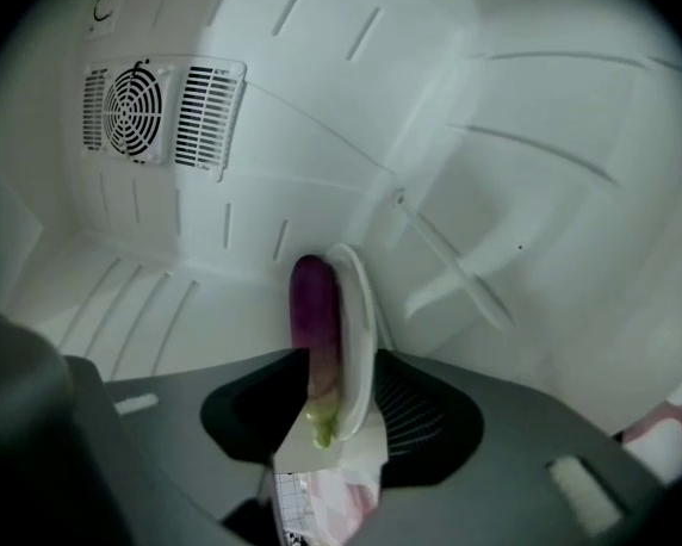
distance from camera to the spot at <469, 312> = 7.1 centimetres
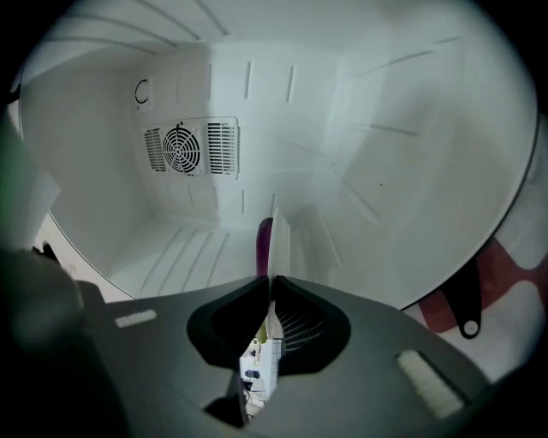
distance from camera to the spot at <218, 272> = 21.8 centimetres
